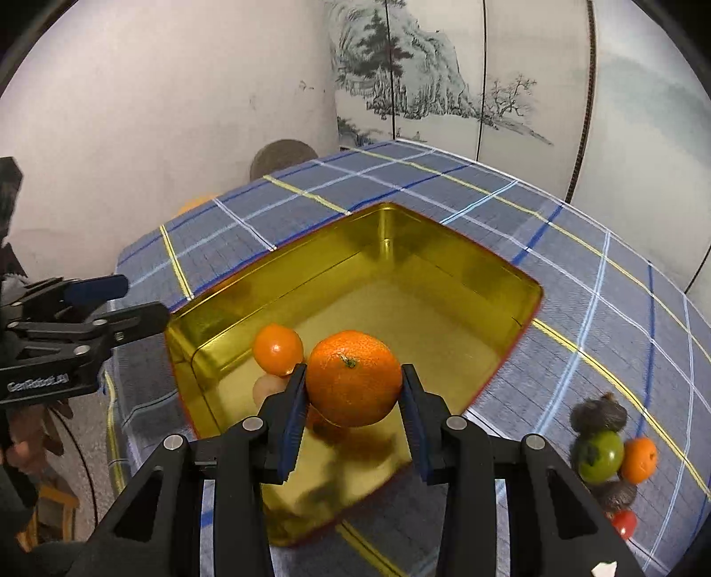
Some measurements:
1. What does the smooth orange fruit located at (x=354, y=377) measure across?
1.5 inches, roughly.
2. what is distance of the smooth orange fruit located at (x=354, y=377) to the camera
That's 4.0 inches.
